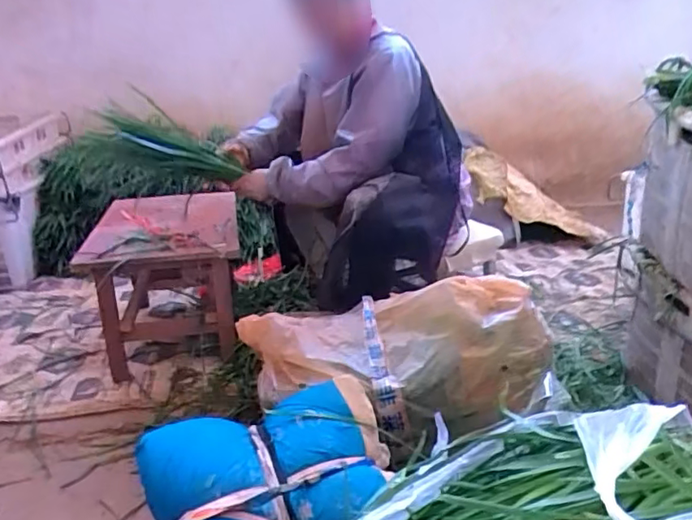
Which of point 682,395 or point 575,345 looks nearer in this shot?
point 682,395

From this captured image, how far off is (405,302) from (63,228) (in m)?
1.29

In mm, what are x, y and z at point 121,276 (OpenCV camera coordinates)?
(-682, 51, 1737)

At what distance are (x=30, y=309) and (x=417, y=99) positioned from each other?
4.117 feet

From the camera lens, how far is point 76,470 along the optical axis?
46.57 inches

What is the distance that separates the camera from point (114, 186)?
1.72 m

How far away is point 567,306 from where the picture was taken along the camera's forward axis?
1672 millimetres

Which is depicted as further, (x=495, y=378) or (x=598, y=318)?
(x=598, y=318)

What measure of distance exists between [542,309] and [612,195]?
0.57 meters

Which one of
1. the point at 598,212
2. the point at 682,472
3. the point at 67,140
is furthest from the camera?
the point at 598,212

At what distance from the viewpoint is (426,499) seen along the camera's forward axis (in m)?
0.66

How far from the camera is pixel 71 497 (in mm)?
1120

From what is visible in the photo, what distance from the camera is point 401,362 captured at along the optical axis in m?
1.02

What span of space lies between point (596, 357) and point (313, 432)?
0.89 metres

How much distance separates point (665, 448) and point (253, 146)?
3.833 ft

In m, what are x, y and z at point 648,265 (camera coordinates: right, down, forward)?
(0.644, 0.011, 1.217)

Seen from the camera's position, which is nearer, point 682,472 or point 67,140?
point 682,472

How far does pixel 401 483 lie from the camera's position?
644 mm

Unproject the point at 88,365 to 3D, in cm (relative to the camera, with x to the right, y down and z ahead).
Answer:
(-63.3, 25.9, 140.8)

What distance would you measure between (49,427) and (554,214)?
1.68 meters

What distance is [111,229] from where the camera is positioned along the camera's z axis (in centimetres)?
141.6

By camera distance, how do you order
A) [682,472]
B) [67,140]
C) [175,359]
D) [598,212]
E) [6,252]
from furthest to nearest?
[598,212] → [67,140] → [6,252] → [175,359] → [682,472]

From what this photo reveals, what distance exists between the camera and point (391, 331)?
1088 millimetres
